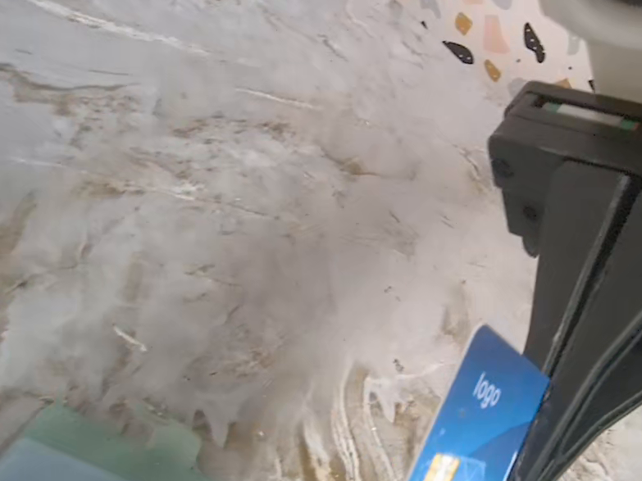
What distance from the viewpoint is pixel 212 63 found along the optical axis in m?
0.479

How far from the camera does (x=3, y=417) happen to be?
0.272 m

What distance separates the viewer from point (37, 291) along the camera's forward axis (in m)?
0.315

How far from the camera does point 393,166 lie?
479 millimetres

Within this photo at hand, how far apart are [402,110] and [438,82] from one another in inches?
3.41

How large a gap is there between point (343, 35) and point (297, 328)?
33.4cm

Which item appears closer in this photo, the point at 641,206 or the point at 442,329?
the point at 641,206

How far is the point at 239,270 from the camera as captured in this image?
1.178 feet

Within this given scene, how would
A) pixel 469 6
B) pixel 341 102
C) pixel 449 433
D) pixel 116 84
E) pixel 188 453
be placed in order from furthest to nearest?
pixel 469 6
pixel 341 102
pixel 116 84
pixel 188 453
pixel 449 433

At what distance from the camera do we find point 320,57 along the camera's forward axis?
0.543 m

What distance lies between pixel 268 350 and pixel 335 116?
0.752ft

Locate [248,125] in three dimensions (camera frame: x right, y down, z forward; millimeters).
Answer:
(-44, -73, 448)

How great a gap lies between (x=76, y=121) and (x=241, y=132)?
0.313 feet

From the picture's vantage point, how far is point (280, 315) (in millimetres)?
347

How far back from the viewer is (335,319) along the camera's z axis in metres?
0.357

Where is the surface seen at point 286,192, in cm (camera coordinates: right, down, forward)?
(-1.8, -2.8, 41.6)

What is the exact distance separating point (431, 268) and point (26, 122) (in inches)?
9.79

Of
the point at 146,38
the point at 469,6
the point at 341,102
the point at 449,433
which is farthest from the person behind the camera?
the point at 469,6

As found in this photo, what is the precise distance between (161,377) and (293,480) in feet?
0.262

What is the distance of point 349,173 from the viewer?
453 millimetres

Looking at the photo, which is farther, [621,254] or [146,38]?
[146,38]

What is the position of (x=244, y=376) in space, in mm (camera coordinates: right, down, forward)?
(-37, 69, 313)

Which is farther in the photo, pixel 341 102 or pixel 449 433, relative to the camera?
pixel 341 102
